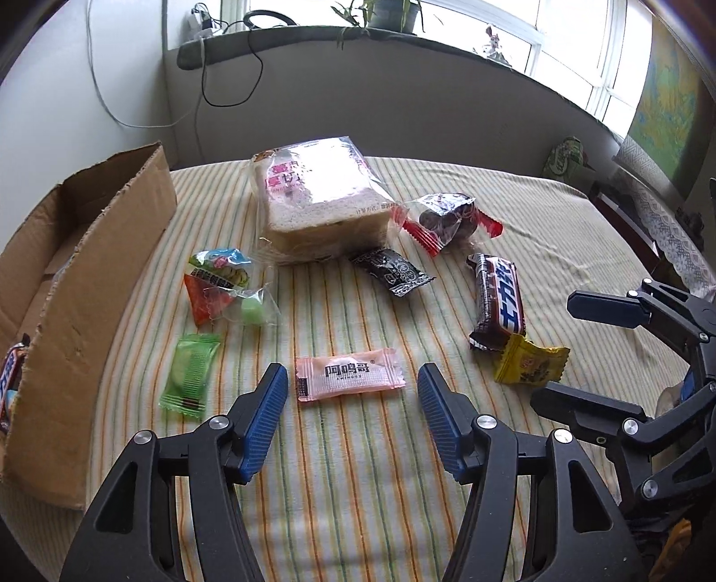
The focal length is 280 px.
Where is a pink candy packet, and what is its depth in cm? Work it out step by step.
Pixel: (350, 375)
Edge pixels: (296, 380), (402, 369)
Apparent span = √((402 − 296)² + (380 − 369)²) = 107 px
True span ≈ 5.0 cm
Depth = focal length × true span ÷ apparent span = 280 × 5.0 ÷ 107 = 13.1 cm
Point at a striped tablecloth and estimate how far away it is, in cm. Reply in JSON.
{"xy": [339, 483], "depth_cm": 9.4}
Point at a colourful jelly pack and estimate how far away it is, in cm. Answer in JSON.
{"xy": [222, 281], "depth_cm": 13.9}
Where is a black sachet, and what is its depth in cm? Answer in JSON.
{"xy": [391, 271], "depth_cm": 16.1}
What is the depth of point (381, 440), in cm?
10.8
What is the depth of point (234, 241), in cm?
18.1
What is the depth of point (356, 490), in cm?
9.3
